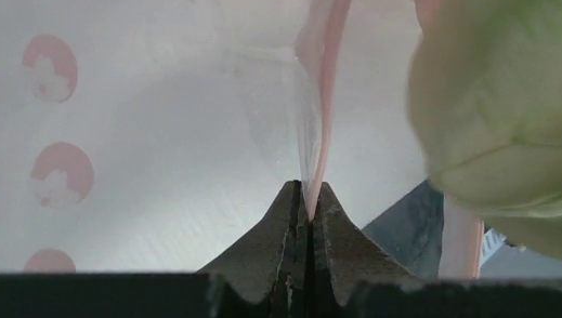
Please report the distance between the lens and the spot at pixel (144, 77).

33.0 cm, roughly.

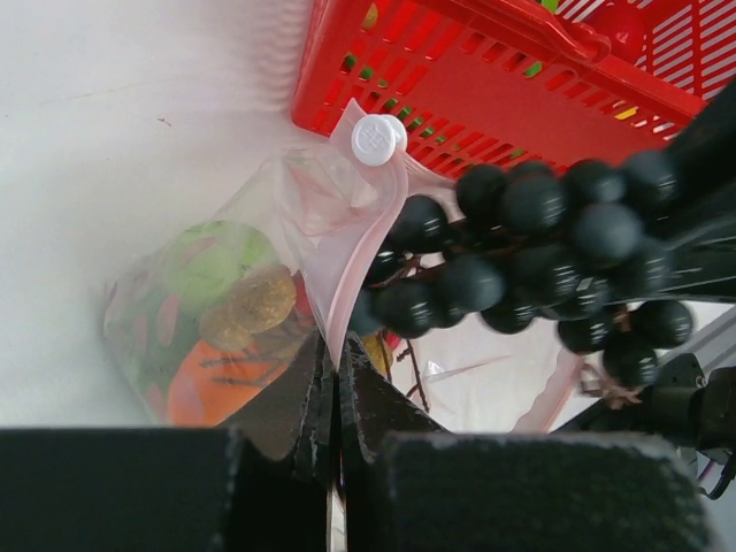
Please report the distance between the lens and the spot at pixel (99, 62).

40.8 cm, roughly.

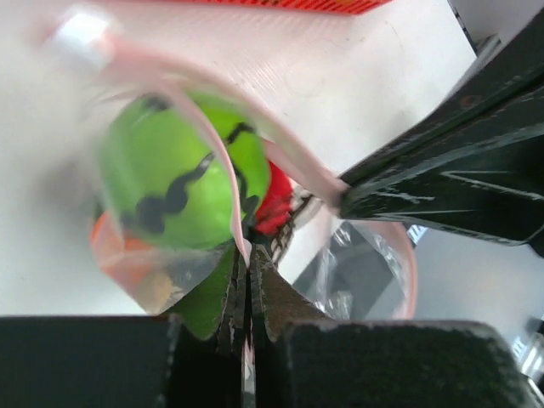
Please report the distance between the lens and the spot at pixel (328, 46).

52.0 cm, roughly.

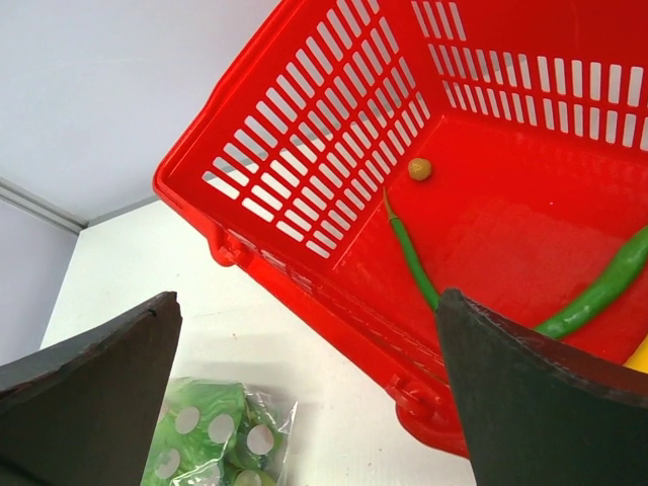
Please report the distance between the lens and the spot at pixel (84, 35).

55.9 cm, roughly.

